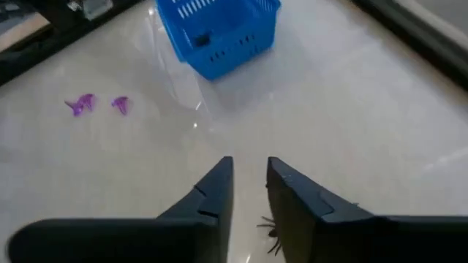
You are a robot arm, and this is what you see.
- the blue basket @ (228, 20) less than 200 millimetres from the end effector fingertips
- no
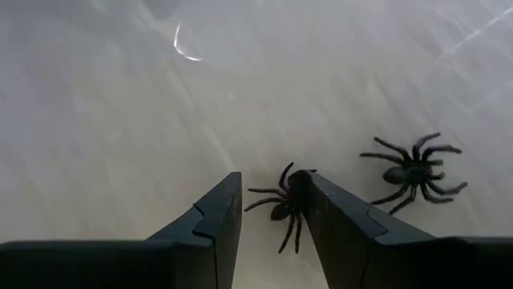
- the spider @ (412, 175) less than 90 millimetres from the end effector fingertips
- yes
